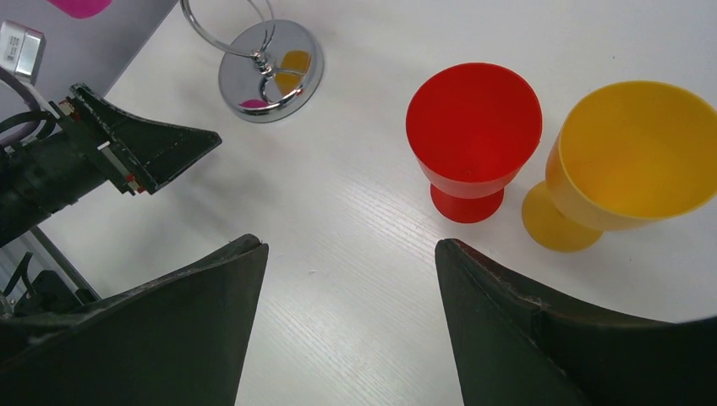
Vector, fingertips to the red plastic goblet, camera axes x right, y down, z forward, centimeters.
(8.7, -7.9, 11.1)
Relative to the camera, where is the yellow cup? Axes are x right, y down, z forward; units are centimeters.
(19.1, -2.2, 25.0)
